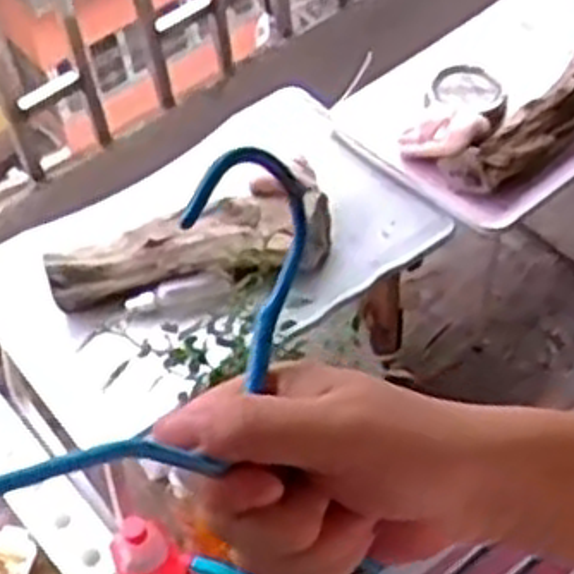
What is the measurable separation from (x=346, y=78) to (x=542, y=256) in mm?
436

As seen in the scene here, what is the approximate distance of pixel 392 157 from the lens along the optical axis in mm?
1578

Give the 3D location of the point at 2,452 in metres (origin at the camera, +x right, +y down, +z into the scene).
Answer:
(-0.414, 0.242, 1.654)

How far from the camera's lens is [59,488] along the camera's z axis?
1572 mm

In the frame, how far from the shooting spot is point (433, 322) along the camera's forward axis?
5.538 ft

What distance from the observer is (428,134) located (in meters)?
1.56

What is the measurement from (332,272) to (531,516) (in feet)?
3.73

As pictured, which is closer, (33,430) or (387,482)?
(387,482)

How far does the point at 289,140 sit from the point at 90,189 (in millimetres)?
392

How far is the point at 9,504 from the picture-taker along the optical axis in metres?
1.55

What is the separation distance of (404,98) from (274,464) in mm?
1307

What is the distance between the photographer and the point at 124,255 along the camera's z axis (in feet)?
4.94

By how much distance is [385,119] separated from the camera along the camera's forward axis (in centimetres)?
160.1

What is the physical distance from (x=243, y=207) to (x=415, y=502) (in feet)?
3.71

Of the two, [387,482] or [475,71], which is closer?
[387,482]

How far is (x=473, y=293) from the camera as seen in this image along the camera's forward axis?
1752 millimetres

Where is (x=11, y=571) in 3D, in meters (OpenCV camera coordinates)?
(-0.384, 0.396, 1.571)

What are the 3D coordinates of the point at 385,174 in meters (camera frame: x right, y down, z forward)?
(0.137, -0.155, 1.570)

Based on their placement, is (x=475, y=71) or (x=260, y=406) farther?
(x=475, y=71)

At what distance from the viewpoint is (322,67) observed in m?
1.90

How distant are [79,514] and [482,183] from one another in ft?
2.35
